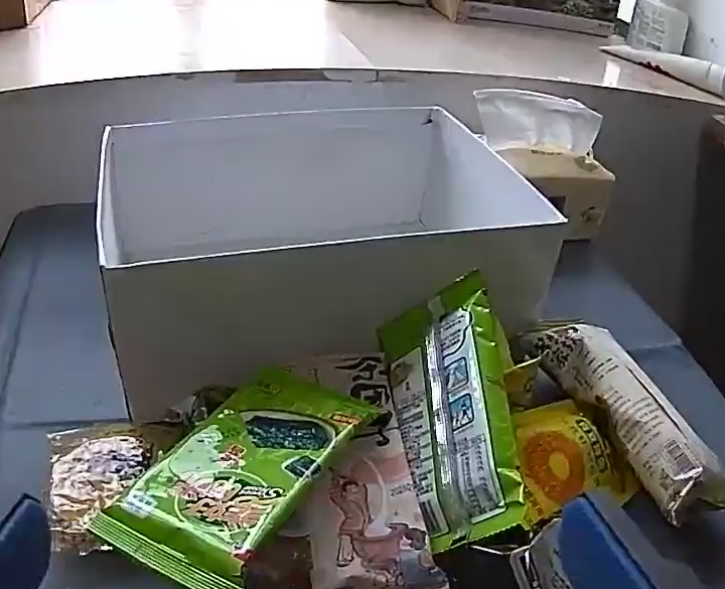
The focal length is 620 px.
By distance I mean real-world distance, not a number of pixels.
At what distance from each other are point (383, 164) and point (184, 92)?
0.203 metres

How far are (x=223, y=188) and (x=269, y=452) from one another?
0.284m

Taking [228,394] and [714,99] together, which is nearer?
[228,394]

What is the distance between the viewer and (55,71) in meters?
0.547

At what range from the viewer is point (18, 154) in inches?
21.20

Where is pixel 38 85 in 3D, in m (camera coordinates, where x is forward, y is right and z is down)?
(0.509, -0.305, -0.204)

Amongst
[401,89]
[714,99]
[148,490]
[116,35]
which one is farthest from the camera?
[714,99]

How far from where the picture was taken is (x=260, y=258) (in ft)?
1.068

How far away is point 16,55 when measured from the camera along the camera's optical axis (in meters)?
0.599

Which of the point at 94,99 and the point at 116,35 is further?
the point at 116,35

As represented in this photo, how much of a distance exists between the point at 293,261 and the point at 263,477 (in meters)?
0.119

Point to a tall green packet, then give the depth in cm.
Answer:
[445, 414], 31.2 cm

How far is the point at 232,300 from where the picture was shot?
0.335 metres

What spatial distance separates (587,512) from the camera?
0.337 feet

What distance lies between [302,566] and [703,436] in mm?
317

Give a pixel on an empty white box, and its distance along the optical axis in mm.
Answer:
(320, 264), 341 mm

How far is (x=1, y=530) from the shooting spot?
3.37 inches

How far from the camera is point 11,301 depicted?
0.452 m

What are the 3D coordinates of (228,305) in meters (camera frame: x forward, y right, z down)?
(0.336, -0.074, 0.006)
